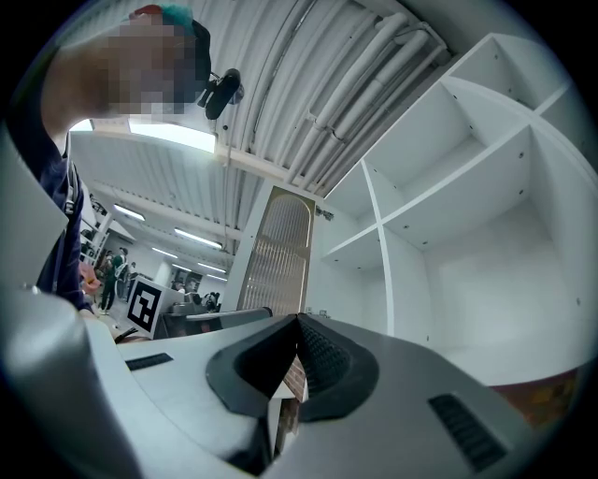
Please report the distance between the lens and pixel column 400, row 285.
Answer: 25.7 cm
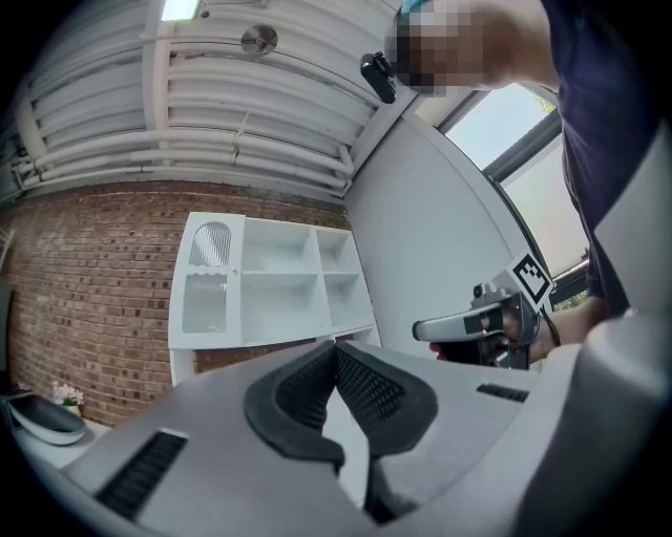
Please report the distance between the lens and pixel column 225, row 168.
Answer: 100.6 cm
